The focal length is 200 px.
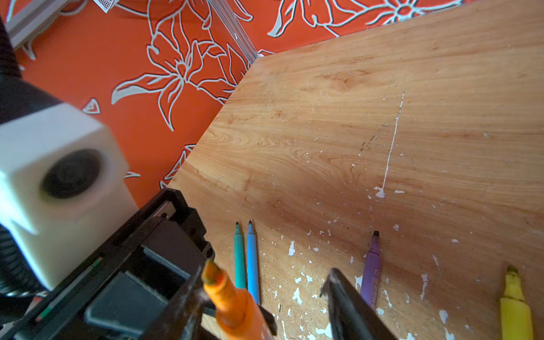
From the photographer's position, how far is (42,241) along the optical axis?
80 mm

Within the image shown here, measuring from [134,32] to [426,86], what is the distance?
682mm

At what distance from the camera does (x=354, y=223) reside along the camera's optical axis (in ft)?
0.890

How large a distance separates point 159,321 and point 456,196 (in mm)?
287

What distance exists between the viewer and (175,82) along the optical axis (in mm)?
622

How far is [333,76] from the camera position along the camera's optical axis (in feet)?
1.474

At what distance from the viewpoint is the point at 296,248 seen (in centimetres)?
29.7

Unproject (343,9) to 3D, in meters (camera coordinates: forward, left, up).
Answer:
(0.492, -0.173, 0.367)

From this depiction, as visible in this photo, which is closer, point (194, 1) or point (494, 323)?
point (494, 323)

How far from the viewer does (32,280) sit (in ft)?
0.312

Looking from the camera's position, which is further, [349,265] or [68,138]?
[349,265]

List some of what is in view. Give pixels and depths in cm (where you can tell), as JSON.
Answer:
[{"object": "yellow pen", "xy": [515, 311]}, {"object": "green pen", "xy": [239, 260], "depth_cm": 32.5}, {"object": "purple pen", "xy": [372, 270], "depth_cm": 22.5}]

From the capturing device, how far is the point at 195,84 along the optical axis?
26.18 inches

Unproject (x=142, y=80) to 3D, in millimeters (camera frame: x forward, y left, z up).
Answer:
(563, 369, 239)

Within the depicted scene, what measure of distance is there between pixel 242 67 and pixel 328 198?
2.137 ft

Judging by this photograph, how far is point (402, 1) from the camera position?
421mm

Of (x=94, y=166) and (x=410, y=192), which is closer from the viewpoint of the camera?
(x=94, y=166)

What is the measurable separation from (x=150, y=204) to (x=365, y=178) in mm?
266
